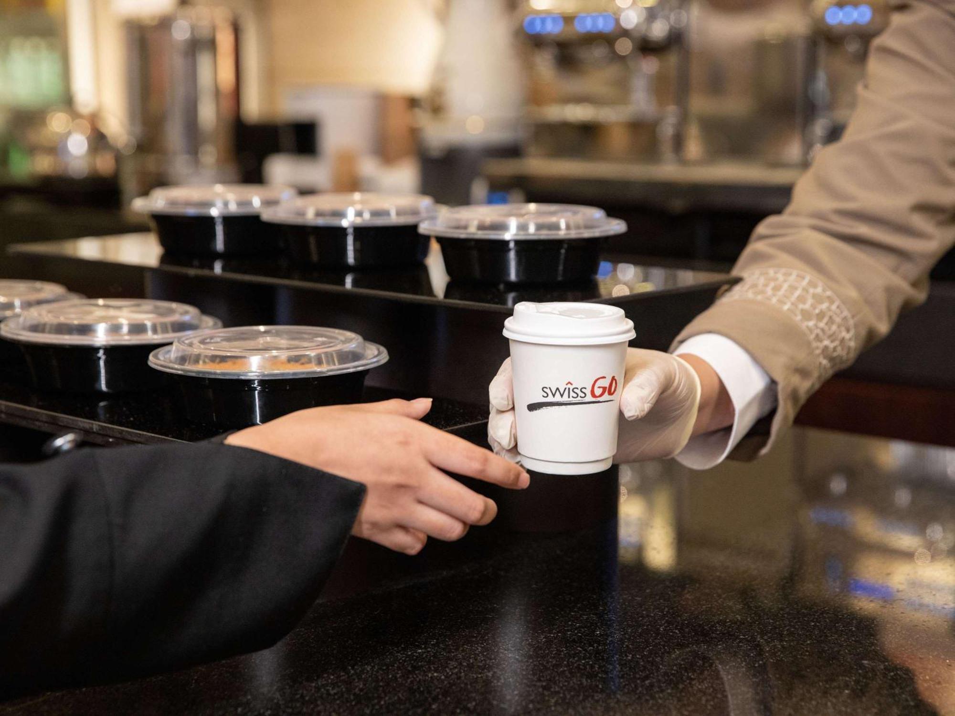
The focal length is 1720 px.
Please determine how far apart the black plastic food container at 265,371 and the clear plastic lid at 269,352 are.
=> Approx. 0.02 metres.
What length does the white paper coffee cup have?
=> Approx. 0.11 metres.
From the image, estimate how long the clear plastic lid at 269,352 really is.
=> Approx. 0.17 metres.
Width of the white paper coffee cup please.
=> Approx. 0.07 metres.
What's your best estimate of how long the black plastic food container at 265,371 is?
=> Approx. 0.16 metres.
